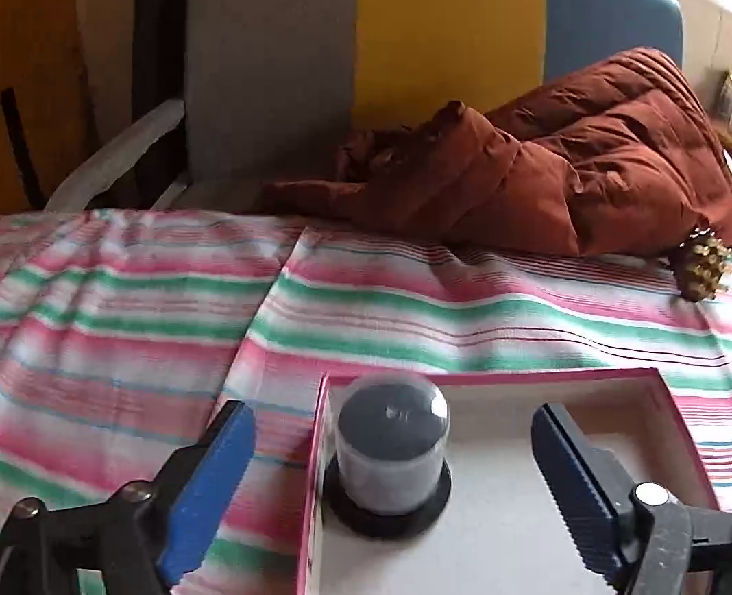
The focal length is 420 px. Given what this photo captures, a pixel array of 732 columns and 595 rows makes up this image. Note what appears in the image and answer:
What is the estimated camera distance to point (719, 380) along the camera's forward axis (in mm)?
226

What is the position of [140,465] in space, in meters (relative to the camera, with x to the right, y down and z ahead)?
(-0.123, 0.091, 0.191)

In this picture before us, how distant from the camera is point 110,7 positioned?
0.837m

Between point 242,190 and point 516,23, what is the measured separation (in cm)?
65.3

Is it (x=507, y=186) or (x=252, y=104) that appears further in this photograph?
(x=252, y=104)

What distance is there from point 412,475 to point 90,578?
172mm

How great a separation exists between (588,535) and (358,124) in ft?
2.717

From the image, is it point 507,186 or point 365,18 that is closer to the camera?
point 507,186

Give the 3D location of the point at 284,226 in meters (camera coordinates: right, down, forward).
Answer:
(-0.071, -0.060, 0.354)

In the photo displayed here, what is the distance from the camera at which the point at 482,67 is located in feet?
2.338

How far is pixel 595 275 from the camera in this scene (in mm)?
312

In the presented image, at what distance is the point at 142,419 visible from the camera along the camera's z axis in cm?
21.3

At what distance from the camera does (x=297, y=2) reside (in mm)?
675

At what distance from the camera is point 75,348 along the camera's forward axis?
25.2cm

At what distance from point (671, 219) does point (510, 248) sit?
0.543 ft

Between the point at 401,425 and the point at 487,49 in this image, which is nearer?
the point at 401,425

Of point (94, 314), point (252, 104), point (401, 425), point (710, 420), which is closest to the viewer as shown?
point (401, 425)

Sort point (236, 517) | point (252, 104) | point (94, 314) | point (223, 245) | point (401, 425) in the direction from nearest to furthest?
point (401, 425) → point (236, 517) → point (94, 314) → point (223, 245) → point (252, 104)

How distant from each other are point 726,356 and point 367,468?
30.1 cm

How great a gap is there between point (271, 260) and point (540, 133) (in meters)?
0.390

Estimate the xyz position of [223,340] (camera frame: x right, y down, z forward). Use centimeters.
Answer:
(-9.1, 2.8, 25.9)

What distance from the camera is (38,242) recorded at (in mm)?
352

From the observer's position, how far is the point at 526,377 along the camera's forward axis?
7.86 inches
